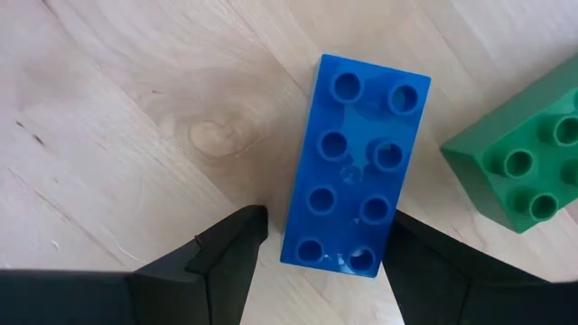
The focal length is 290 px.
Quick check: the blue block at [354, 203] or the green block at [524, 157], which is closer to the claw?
The blue block
